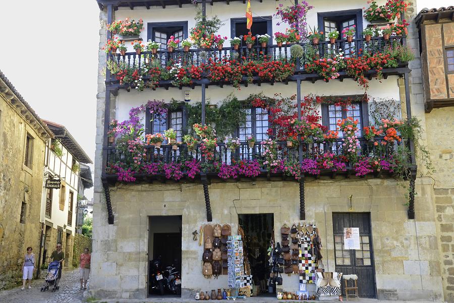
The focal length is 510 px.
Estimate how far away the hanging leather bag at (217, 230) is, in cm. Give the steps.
Opposite edges: (217, 224), (216, 237)
Physical size ≈ 38.4 cm
Size in the image = sqrt((217 - 216)^2 + (237 - 224)^2) = 13 px
Depth = focal length * physical size / size in the image = 510 * 38.4 / 13 = 1506.5 cm
